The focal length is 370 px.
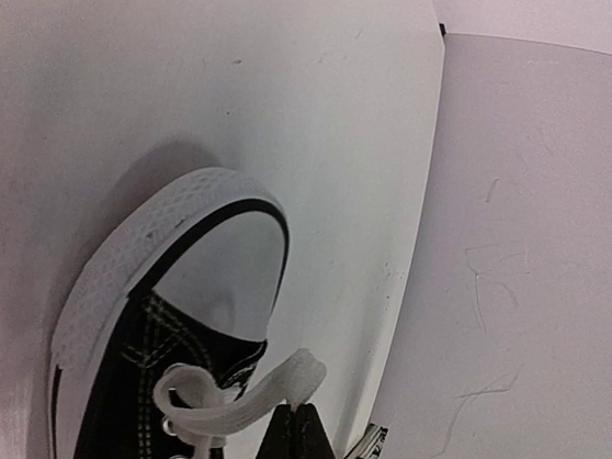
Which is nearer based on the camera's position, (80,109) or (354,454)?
(80,109)

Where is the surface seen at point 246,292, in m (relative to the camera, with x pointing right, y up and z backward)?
(-0.020, -0.022, -0.125)

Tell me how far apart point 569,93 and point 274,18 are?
2.030 feet

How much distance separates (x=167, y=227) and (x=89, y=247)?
1.24 inches

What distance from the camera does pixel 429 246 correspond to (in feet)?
1.930

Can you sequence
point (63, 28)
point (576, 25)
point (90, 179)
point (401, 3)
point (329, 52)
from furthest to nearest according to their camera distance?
1. point (576, 25)
2. point (401, 3)
3. point (329, 52)
4. point (90, 179)
5. point (63, 28)

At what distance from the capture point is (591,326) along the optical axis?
0.468m

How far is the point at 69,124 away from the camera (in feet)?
0.305

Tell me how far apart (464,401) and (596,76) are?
2.051ft

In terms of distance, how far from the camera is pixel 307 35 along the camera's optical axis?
19.9 centimetres

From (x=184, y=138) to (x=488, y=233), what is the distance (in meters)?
0.543

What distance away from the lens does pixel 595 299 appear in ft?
1.548

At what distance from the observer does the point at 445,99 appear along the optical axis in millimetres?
616

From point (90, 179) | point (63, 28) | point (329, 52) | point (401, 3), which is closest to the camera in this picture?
point (63, 28)

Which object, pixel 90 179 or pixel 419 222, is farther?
pixel 419 222

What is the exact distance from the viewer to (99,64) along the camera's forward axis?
96 millimetres

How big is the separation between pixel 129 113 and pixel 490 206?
575 mm

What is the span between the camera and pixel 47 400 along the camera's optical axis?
95 millimetres

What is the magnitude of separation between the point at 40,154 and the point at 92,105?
23 millimetres

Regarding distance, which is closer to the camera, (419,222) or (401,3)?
(401,3)

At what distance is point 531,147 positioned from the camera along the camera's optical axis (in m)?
0.545

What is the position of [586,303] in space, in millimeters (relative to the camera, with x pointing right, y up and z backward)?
(451, -120, -477)

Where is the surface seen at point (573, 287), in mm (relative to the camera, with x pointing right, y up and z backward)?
(429, -93, -490)
